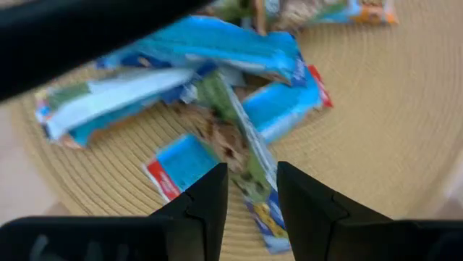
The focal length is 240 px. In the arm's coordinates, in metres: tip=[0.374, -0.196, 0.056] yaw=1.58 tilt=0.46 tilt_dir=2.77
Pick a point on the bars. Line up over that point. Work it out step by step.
Bars: pixel (217, 109)
Going straight down, the gripper lands at: (240, 168)
Gap right in the picture ~ -0.015 m
Gap up in the picture ~ 0.035 m
Picture right, in the arm's axes = (cos(yaw), sin(yaw)) = (cos(1.58), sin(1.58)) = (-0.009, 1.000)
Picture up, in the arm's axes = (-sin(yaw), cos(yaw)) = (-1.000, -0.009)
Move = gap right * picture right + gap up * picture up = -0.015 * (-0.009, 1.000) + 0.035 * (-1.000, -0.009) = (-0.035, -0.015) m
New position = tip + move = (0.374, -0.196) + (-0.035, -0.015) = (0.339, -0.211) m
Distance to move = sqrt((-0.035)**2 + (-0.015)**2) = 0.038 m
Lined up before the move (within 0.02 m)? 0.038 >= 0.02, so no
